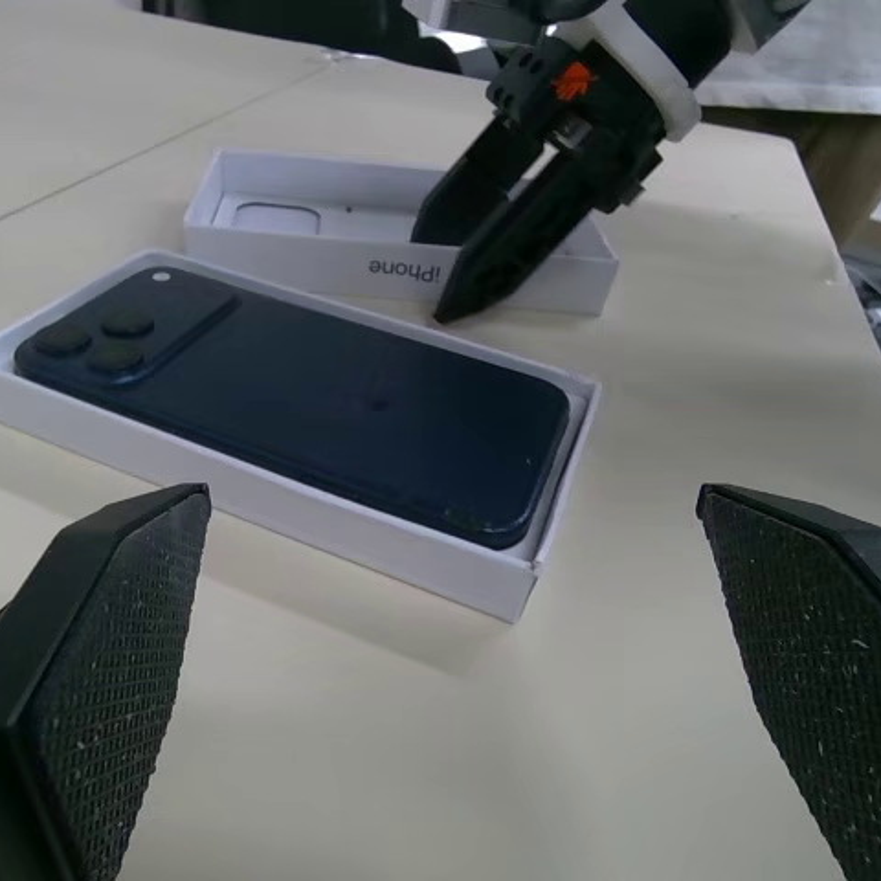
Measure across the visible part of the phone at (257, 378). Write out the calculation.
Actual size ≈ 15.1 cm
Edge pixels: (68, 315), (549, 475)
Size in pixels = √((549 - 68)² + (475 - 315)²) = 507 px
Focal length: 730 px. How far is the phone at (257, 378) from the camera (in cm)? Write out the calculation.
Depth = focal length · actual size / size in pixels = 730 · 15.1 / 507 = 21.7 cm
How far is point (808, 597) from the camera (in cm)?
7.7
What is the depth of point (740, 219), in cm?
42.6
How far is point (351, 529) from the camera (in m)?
0.178
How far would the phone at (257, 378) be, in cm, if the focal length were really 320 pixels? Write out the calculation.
Depth = focal length · actual size / size in pixels = 320 · 15.1 / 507 = 9.5 cm
